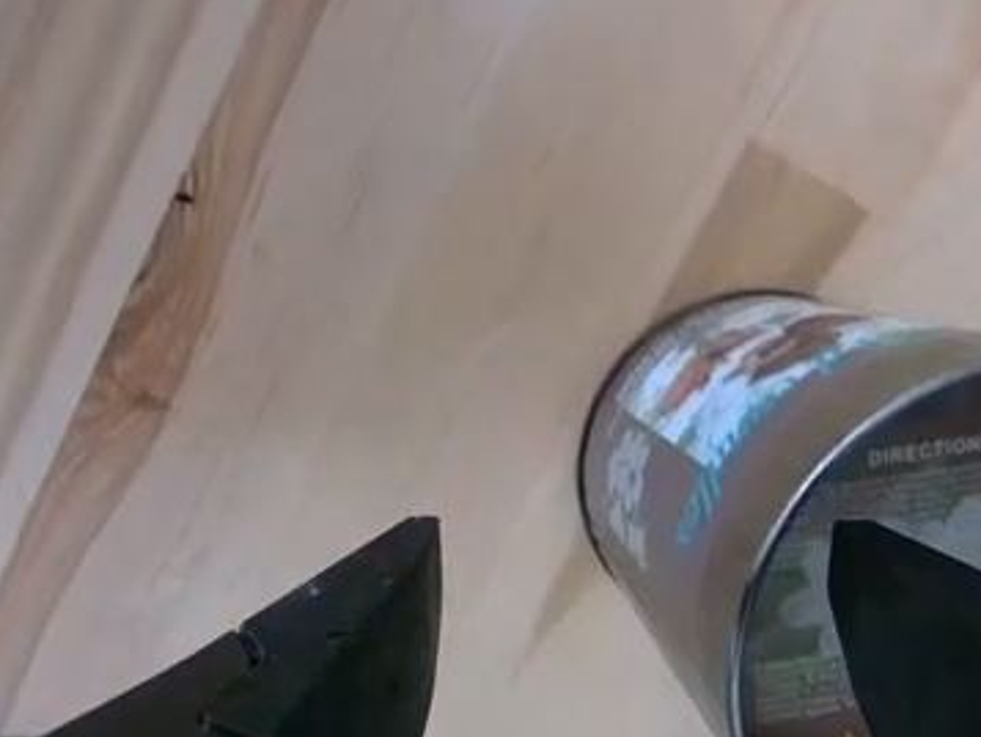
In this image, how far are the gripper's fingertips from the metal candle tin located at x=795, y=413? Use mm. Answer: 29
